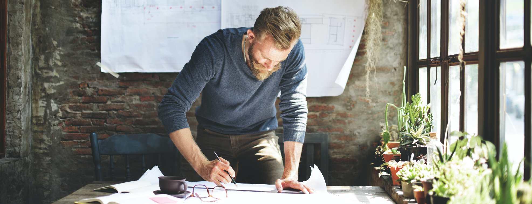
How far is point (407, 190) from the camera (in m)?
1.414
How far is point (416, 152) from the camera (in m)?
1.750
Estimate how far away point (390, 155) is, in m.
2.104
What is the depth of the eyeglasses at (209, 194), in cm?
142.2
